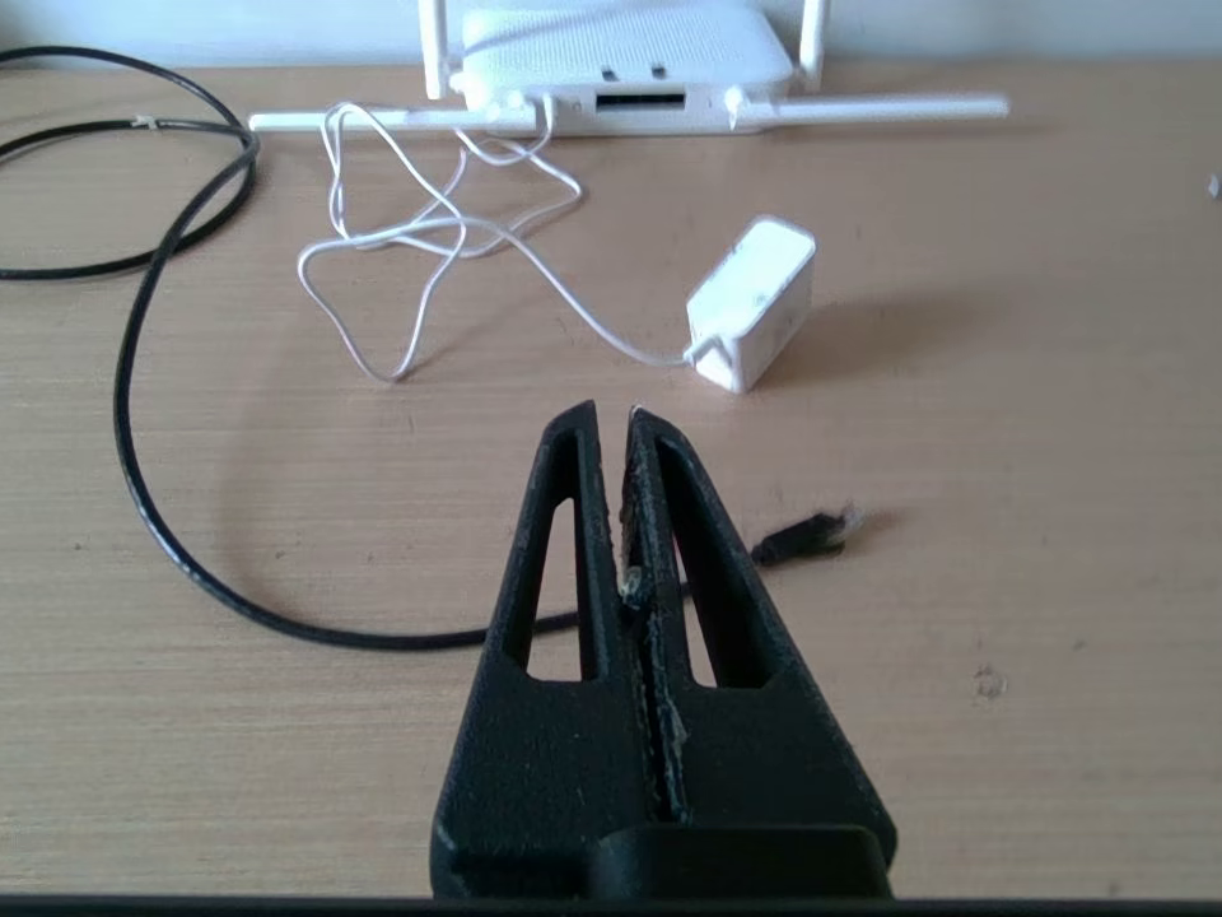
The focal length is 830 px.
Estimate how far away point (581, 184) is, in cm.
44.8
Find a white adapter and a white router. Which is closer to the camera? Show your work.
White adapter: pixel (751, 297), depth ≈ 31.8 cm
White router: pixel (644, 68), depth ≈ 46.8 cm
Depths: 31.8 < 46.8
Closer to the camera: white adapter
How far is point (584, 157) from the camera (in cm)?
46.6
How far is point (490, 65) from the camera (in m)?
0.48
